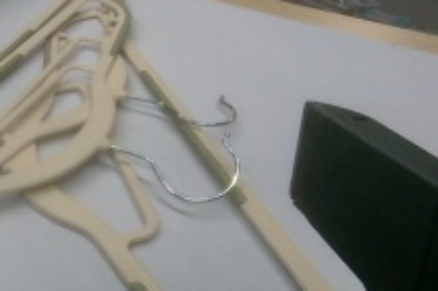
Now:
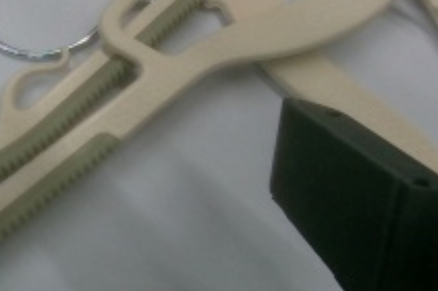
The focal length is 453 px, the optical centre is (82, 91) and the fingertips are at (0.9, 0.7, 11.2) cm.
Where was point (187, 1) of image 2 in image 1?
out of view
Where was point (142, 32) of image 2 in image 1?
out of view
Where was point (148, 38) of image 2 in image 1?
out of view
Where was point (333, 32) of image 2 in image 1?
[57, 172]
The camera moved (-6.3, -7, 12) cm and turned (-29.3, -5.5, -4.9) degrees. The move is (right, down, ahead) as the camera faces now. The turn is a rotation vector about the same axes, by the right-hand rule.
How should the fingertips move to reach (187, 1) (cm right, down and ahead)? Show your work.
Same point in image 1: out of view, so can't triangulate
Depth ~ 14.8 cm
Right of the camera = (x - centre x) * depth / focal length = (187 - 82) * 14.8 / 453 = 3.4 cm
Down from the camera = (y - centre y) * depth / focal length = (1 - 91) * 14.8 / 453 = -2.9 cm
Offset = (right, down, depth) - fingertips = (3.4, -2.9, 14.8) - (0.9, 0.7, 11.2) = (2.5, -3.6, 3.6) cm
Would the fingertips close on that exact spot? no
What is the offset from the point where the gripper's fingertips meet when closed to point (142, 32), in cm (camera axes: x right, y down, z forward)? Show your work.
Same point in image 1: out of view, so can't triangulate
Depth ~ 14.4 cm
Right of the camera = (x - centre x) * depth / focal length = (142 - 82) * 14.4 / 453 = 1.9 cm
Down from the camera = (y - centre y) * depth / focal length = (32 - 91) * 14.4 / 453 = -1.9 cm
Offset = (right, down, depth) - fingertips = (1.9, -1.9, 14.4) - (0.9, 0.7, 11.2) = (1.0, -2.6, 3.2) cm
Would the fingertips close on that exact spot? no
